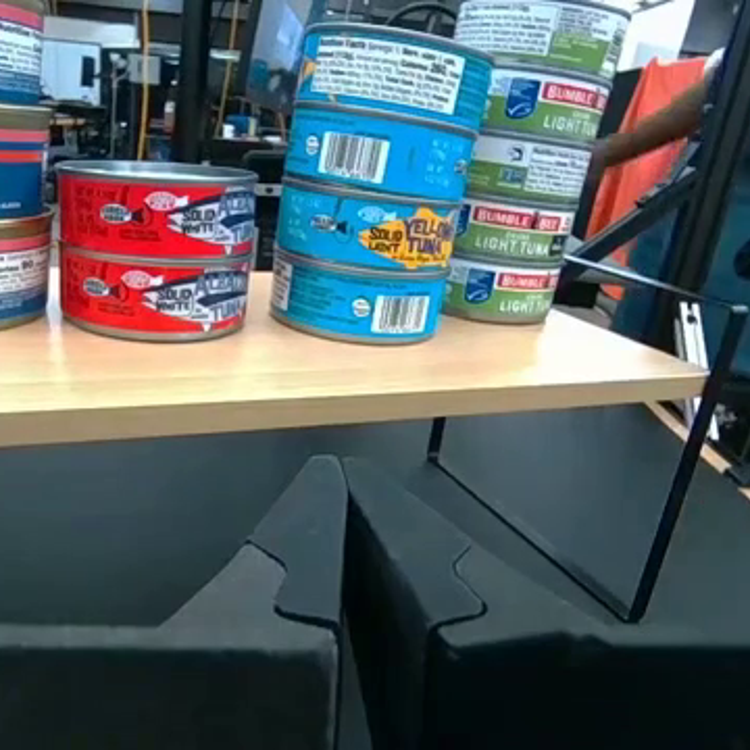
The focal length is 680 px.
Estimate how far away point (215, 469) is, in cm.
46.3
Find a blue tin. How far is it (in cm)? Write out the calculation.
Pixel: (361, 305)
Edge pixels: (273, 290), (438, 312)
Apparent size = sqrt((438 - 273)^2 + (312 - 290)^2) = 166 px
Actual size ≈ 8.0 cm
Distance = focal length * actual size / apparent size = 680 * 8.0 / 166 = 32.8 cm
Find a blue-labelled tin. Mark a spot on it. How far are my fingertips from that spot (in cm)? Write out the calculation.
Where the fingertips would meet: pixel (339, 499), depth ≈ 11.0 cm
Blue-labelled tin: pixel (388, 69), depth ≈ 27.0 cm
Ahead = object depth - fingertip depth = 27.0 - 11.0 = 16.0 cm
Right of the fingertips ≈ 3.5 cm
Down from the fingertips ≈ -14.4 cm
Straight-line distance = sqrt(ahead^2 + right^2 + down^2) = sqrt(16.0^2 + 3.5^2 + (-14.4)^2) = 21.8 cm
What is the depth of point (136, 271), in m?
0.270
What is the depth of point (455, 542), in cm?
7.5
